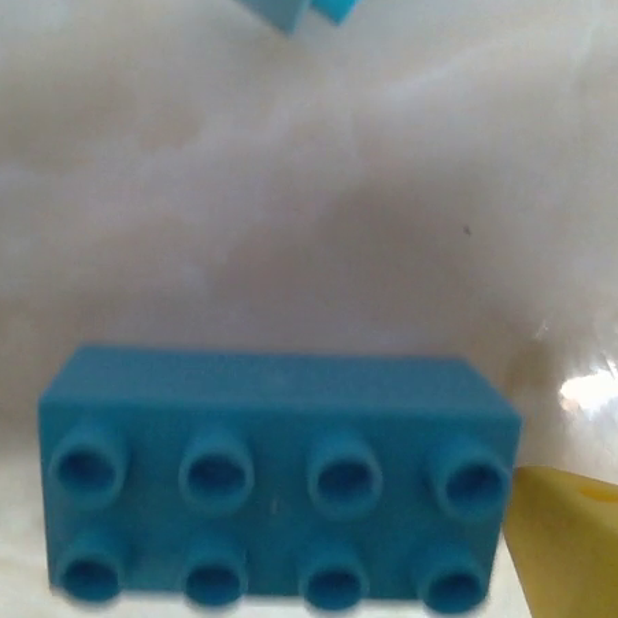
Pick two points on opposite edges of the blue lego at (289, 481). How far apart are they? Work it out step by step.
Actual size: about 5.9 cm
Endpoints: (43, 472), (509, 490)
Size in pixels = sqrt((509 - 43)^2 + (490 - 472)^2) = 466 px
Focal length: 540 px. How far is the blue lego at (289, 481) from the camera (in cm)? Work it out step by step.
Distance from the camera = focal length * actual size / size in pixels = 540 * 5.9 / 466 = 6.8 cm
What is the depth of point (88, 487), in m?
0.070
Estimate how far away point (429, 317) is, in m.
0.085
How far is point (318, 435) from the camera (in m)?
0.069
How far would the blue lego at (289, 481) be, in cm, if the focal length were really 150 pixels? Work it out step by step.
Distance from the camera = focal length * actual size / size in pixels = 150 * 5.9 / 466 = 1.9 cm
